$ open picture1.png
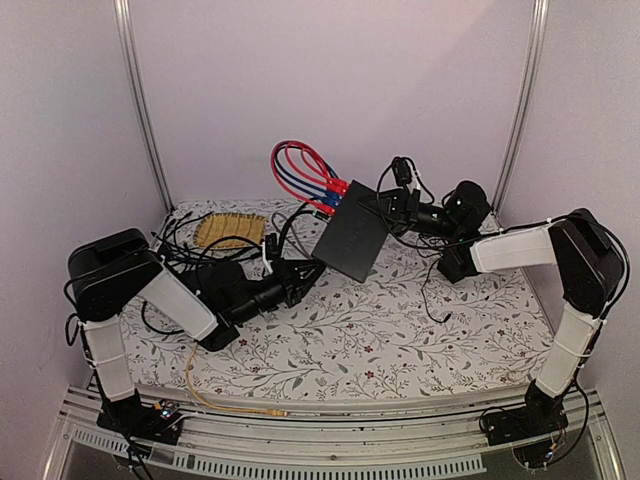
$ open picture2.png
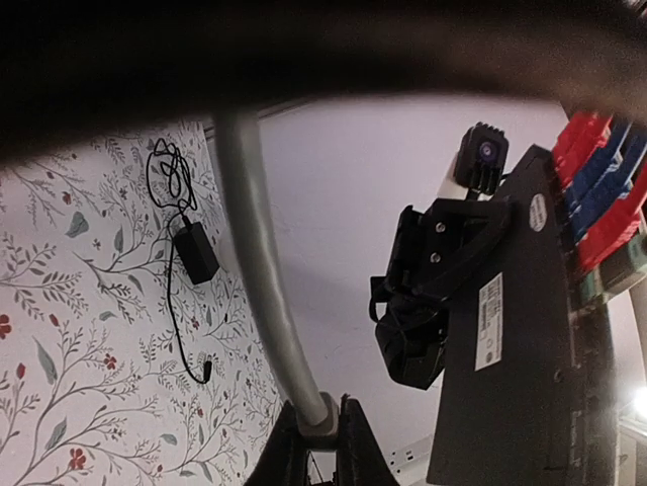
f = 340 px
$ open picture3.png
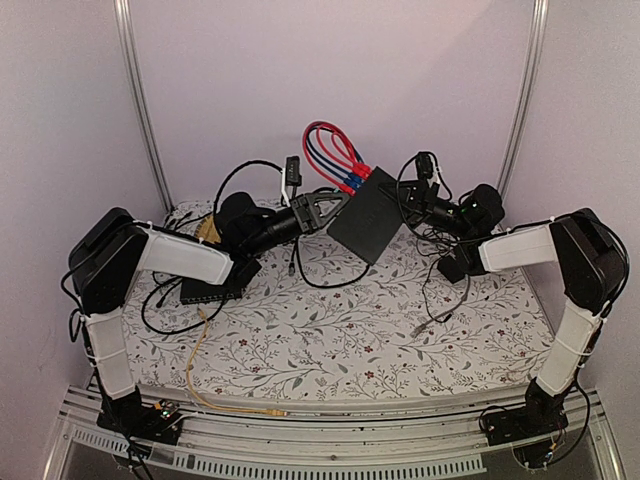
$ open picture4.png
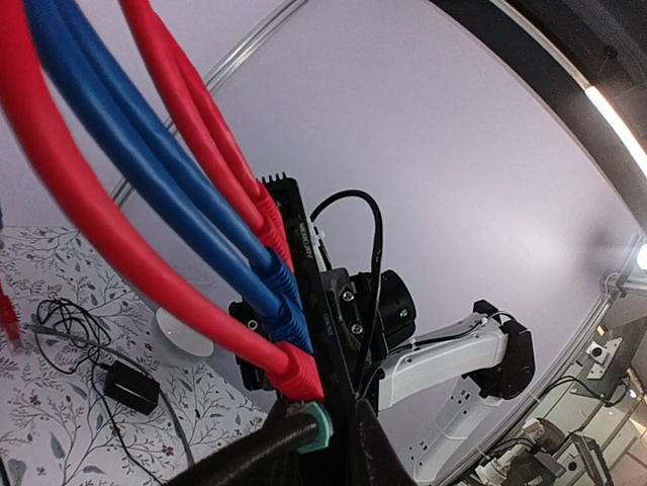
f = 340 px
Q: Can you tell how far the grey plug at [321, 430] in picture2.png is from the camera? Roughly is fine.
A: 7 centimeters.
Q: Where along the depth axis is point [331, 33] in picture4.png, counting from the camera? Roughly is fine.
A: 69 centimeters.
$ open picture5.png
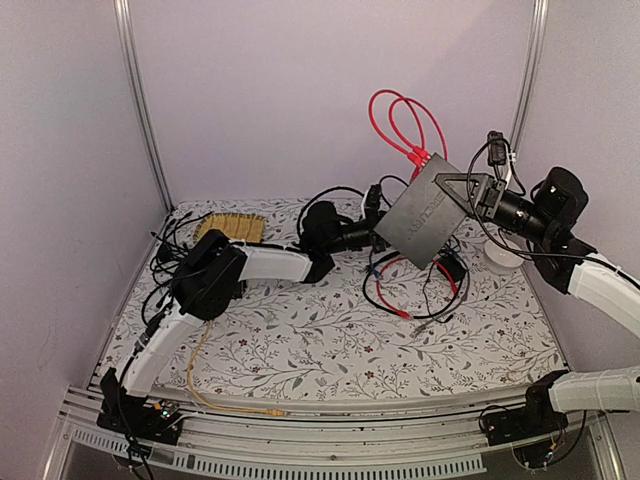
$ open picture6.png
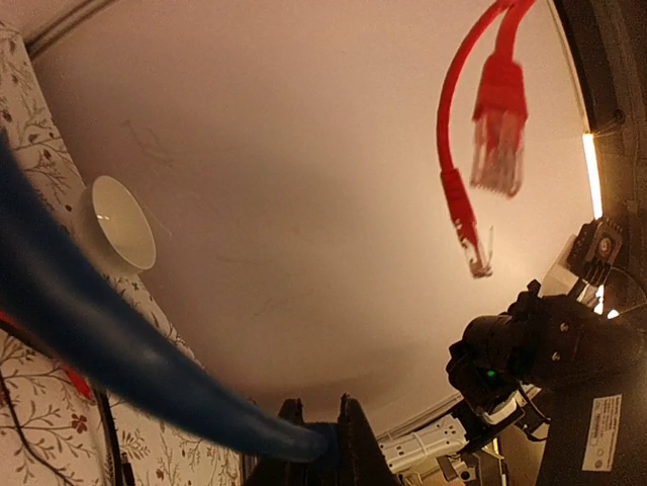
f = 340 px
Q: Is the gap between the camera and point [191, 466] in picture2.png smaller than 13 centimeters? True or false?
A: False.
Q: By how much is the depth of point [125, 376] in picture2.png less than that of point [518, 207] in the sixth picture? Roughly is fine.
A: 39 centimeters.
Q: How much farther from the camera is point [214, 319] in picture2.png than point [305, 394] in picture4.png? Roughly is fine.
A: 39 centimeters.
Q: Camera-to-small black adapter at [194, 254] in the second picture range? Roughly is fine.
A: 43 centimeters.
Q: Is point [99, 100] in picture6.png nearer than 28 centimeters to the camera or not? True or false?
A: False.
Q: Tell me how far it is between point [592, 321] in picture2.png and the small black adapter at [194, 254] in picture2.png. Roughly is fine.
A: 42 centimeters.
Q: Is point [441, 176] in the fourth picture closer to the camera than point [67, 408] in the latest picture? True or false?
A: False.
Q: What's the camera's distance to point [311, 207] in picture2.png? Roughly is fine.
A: 75 centimeters.
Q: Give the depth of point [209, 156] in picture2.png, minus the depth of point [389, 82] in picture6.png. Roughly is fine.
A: 21 centimeters.
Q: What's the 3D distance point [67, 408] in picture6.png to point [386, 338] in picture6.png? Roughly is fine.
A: 55 centimeters.
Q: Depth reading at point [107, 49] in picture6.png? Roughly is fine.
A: 40 centimeters.
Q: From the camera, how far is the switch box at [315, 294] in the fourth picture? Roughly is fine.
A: 12 centimeters.
